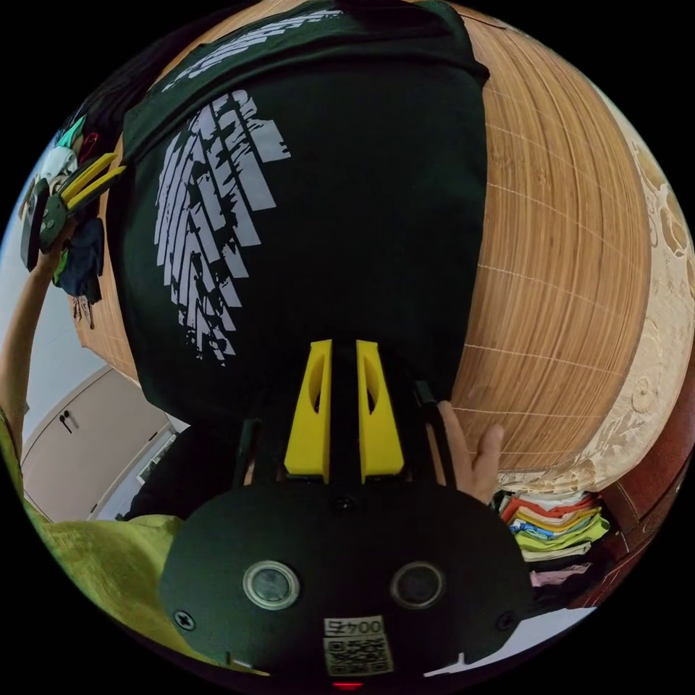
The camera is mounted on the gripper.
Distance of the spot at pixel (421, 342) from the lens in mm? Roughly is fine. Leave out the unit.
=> 151
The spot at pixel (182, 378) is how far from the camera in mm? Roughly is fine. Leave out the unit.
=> 249
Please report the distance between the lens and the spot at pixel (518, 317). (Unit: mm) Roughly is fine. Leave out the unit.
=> 130
